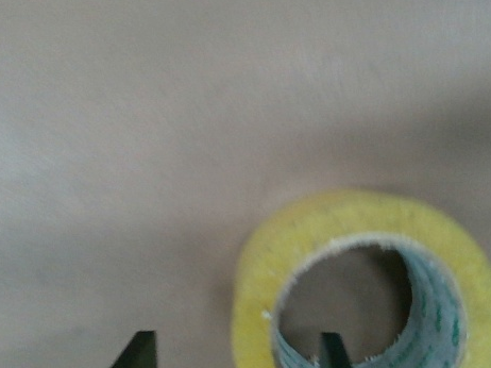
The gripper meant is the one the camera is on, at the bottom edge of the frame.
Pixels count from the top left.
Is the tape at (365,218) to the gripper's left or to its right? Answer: right
